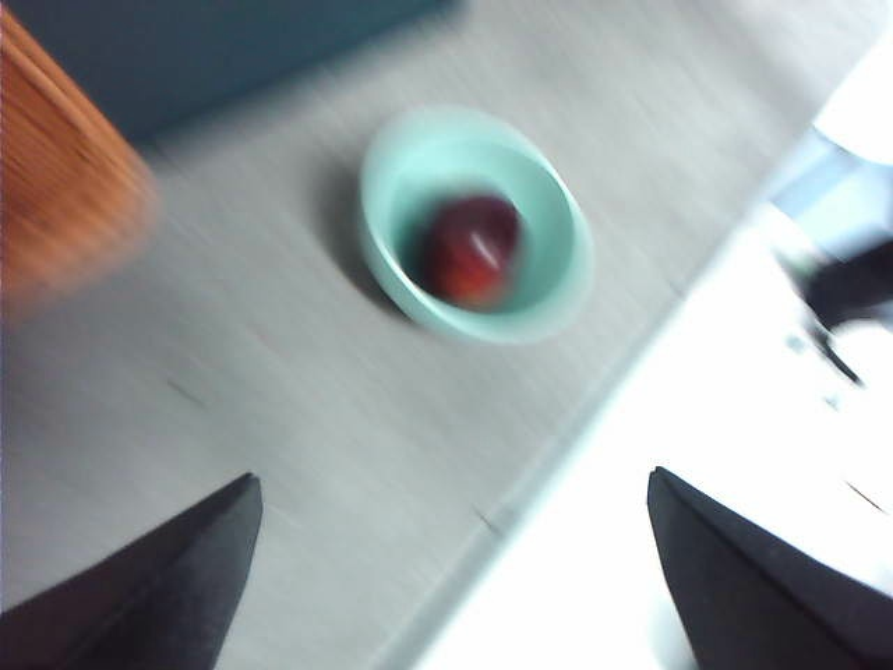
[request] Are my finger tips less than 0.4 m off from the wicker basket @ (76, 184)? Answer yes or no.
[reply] Yes.
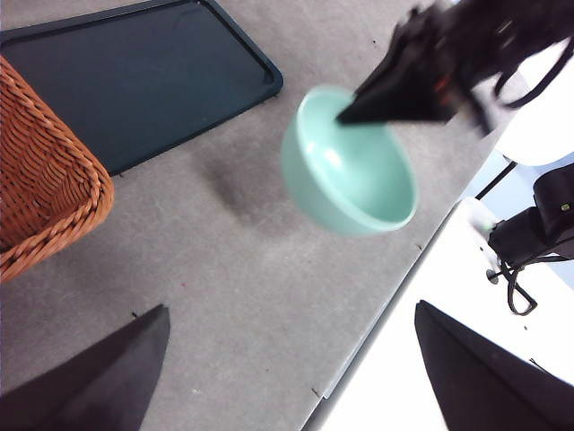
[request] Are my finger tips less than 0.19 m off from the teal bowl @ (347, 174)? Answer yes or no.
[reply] No.
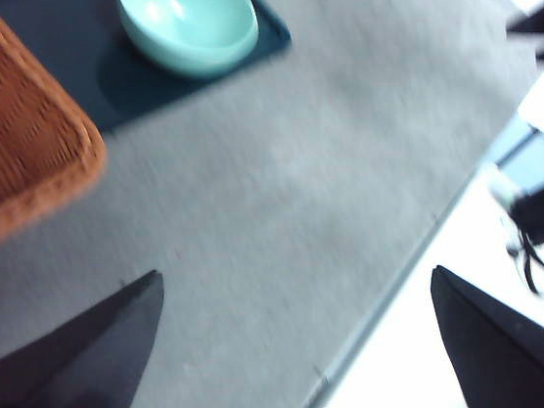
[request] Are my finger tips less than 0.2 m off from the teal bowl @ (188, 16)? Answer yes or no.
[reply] No.
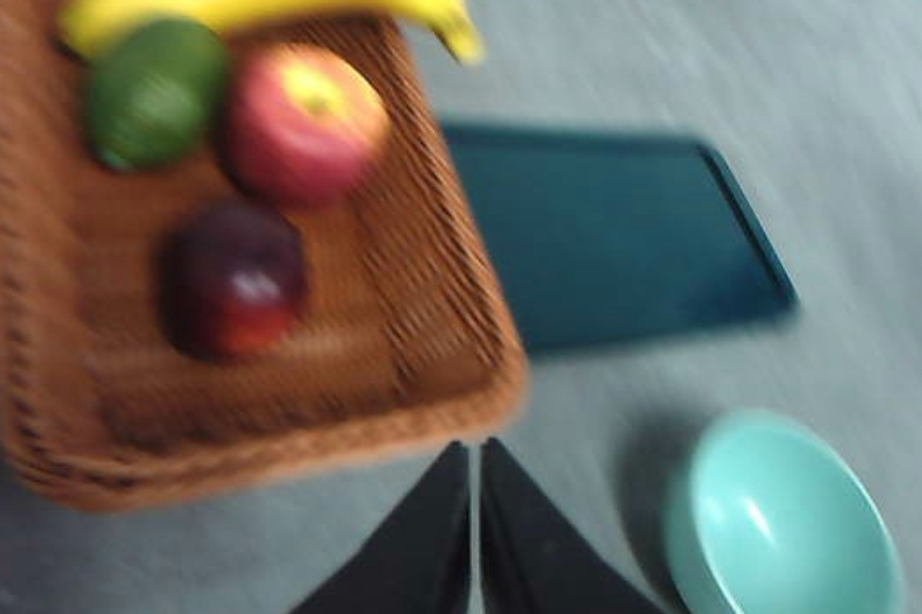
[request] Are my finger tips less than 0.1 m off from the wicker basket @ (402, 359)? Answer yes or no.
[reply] No.
